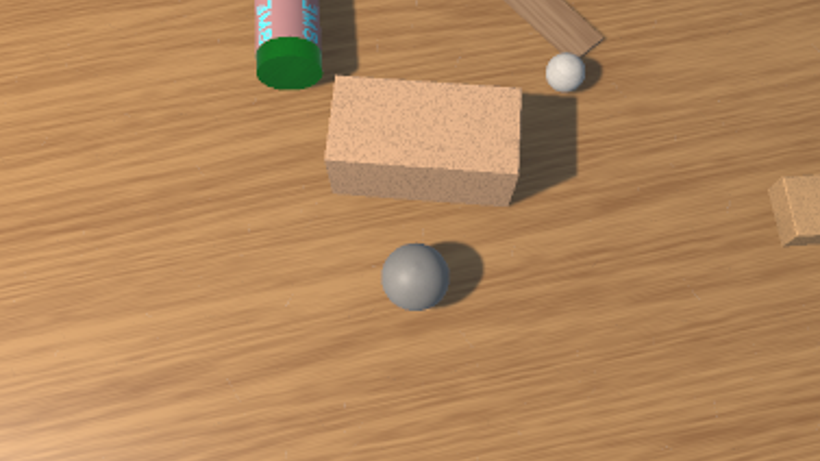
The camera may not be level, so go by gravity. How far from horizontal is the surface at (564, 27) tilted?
Approx. 0°
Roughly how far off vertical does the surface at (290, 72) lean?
Approx. 0°
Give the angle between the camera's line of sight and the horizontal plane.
Approx. 70°
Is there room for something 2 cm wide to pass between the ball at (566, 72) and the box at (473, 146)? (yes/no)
Yes
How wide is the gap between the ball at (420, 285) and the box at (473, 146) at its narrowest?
Approx. 4 cm
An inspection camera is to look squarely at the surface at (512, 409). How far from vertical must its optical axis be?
Approx. 0°
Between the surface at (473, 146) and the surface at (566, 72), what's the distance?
Approx. 10 cm
